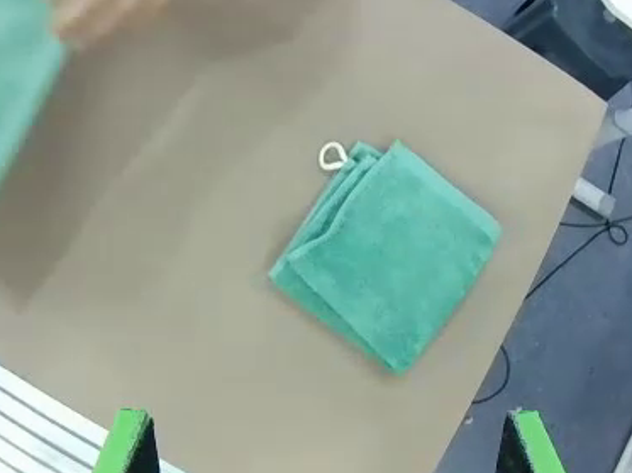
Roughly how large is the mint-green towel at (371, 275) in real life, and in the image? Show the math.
Physical size ~ 19.3 cm
Opposite edges: (334, 330), (440, 177)
Size in pixels = sqrt((440 - 334)**2 + (330 - 177)**2) = 186 px
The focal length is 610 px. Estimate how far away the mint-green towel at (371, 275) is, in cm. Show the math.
Depth = focal length * physical size / size in pixels = 610 * 19.3 / 186 = 63.3 cm
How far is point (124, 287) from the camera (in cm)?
60.5
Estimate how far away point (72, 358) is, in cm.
59.2
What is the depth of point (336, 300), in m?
0.592
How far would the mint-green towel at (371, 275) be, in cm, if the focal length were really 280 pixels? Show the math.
Depth = focal length * physical size / size in pixels = 280 * 19.3 / 186 = 29.1 cm
